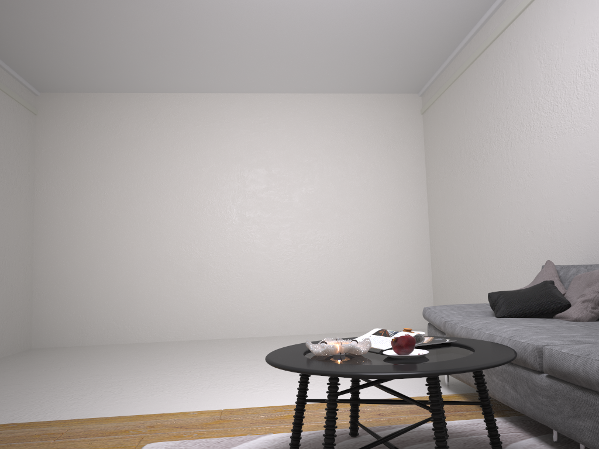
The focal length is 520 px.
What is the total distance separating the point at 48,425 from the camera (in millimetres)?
2760

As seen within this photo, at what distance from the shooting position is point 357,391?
7.57 ft

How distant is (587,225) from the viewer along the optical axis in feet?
11.8

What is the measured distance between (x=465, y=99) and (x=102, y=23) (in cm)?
377

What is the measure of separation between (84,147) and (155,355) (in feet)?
9.82

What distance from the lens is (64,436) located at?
255 cm

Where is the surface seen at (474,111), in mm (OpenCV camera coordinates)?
(1620, -1192, 5457)

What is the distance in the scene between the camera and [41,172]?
21.4 ft

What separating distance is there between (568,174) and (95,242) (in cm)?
541

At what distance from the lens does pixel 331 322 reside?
6743mm

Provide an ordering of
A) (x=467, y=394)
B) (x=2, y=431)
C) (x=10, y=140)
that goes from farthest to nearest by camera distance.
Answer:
(x=10, y=140) > (x=467, y=394) > (x=2, y=431)

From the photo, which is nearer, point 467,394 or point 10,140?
point 467,394

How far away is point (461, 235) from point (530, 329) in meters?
3.49

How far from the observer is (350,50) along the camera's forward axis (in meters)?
5.73

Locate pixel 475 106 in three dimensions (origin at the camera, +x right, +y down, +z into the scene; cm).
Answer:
(162, -124, 541)

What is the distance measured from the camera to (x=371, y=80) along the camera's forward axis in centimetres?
665

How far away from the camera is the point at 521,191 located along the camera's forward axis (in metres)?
4.51

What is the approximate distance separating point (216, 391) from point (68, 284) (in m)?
3.83

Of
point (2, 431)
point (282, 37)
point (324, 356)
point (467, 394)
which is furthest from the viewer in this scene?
point (282, 37)

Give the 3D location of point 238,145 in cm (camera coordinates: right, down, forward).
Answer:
(-107, -105, 684)

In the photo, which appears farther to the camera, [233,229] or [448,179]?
[233,229]

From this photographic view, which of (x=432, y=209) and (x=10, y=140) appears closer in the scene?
(x=10, y=140)

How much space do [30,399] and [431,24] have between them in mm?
4731
